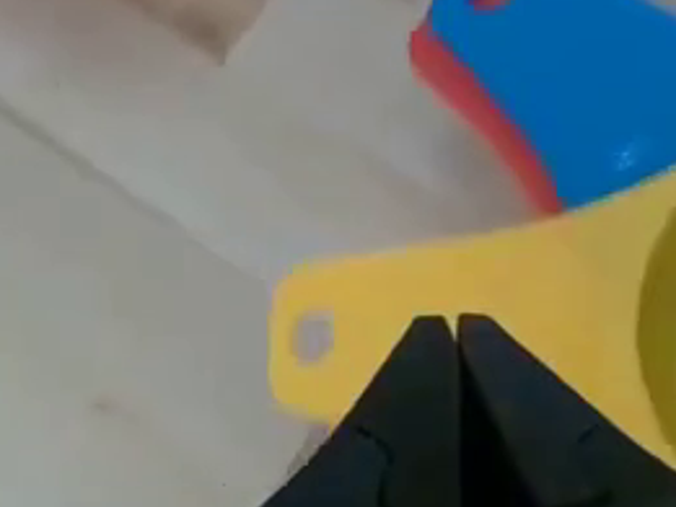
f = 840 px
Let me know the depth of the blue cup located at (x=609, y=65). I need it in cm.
13.8 cm

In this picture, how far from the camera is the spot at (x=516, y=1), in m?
0.148 m

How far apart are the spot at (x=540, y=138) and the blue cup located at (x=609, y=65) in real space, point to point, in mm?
17 mm

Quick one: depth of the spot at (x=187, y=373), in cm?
21.7 cm

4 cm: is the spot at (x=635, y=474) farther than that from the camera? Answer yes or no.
yes

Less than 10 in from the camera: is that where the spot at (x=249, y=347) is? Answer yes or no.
yes

